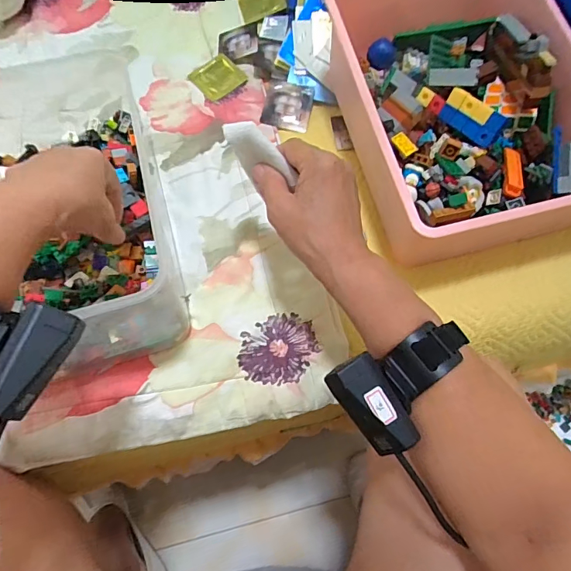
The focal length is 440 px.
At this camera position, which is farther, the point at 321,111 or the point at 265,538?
the point at 265,538

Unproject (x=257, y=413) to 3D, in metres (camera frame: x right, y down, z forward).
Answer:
(-0.026, 0.124, 0.426)

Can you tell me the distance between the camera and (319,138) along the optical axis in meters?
0.55

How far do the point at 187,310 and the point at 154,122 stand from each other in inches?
10.86

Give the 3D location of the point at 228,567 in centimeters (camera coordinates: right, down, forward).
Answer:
(-9.7, 48.6, 75.5)

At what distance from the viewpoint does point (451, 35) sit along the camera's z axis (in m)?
0.54

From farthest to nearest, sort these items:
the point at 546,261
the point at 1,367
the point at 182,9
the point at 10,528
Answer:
the point at 182,9 > the point at 546,261 > the point at 10,528 > the point at 1,367

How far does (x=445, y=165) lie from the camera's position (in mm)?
429

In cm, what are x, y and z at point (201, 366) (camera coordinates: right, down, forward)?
(-8.1, 8.0, 43.2)

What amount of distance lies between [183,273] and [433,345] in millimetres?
279

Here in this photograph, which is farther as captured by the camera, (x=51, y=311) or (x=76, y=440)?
(x=76, y=440)

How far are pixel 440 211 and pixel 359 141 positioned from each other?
0.513 ft

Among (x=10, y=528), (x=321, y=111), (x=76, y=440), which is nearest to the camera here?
(x=10, y=528)

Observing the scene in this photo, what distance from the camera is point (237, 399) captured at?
1.402 ft

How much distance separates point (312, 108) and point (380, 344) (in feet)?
1.26

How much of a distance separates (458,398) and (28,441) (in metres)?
0.38

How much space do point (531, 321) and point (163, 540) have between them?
69.1 centimetres

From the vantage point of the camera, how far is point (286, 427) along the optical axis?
534 millimetres

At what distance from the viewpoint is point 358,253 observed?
33.5 centimetres

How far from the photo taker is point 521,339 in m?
0.47

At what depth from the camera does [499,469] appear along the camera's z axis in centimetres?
27.2

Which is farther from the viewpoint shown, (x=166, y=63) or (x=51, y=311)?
(x=166, y=63)

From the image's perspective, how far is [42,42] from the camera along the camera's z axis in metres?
0.65
